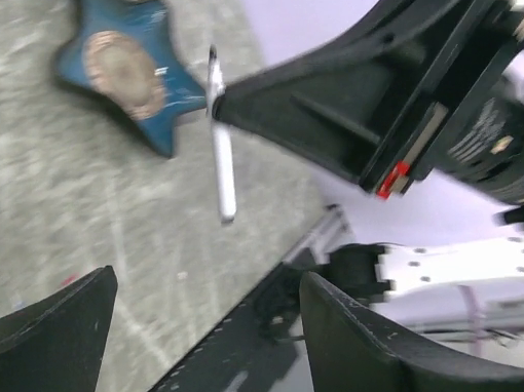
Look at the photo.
Is the tool tip left of the blue star-shaped dish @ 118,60? Reply YES or NO.
Answer: NO
how far do I still have to push forward to be even with the blue star-shaped dish
Answer: 354mm
Are my finger tips less than 40mm off from the slim white pen @ 221,139? Reply YES or NO.
Answer: NO
